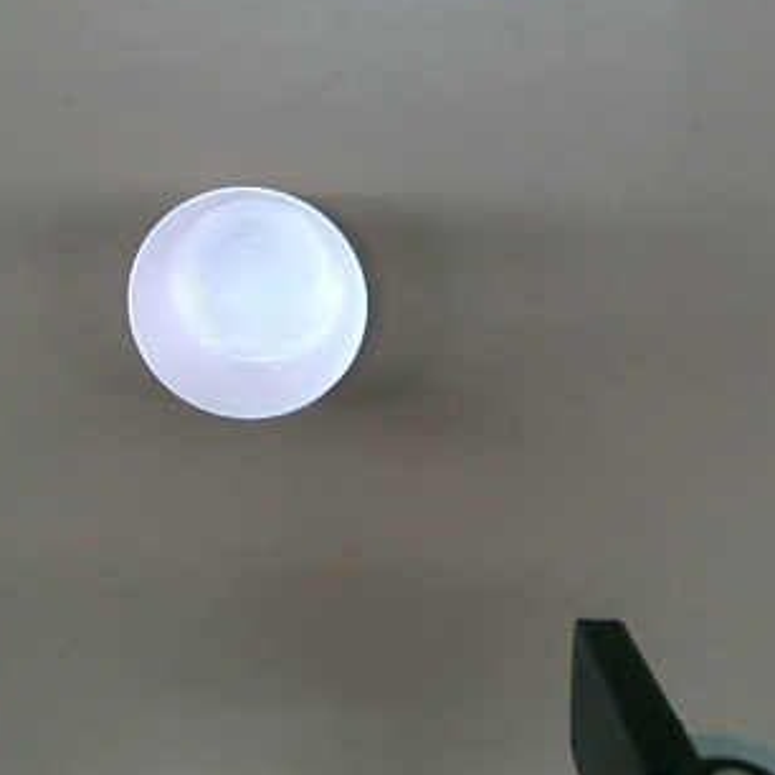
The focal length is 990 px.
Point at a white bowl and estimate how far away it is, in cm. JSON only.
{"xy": [249, 305], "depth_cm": 53.7}
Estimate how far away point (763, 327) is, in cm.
53.5
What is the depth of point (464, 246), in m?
0.528
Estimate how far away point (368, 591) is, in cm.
57.9
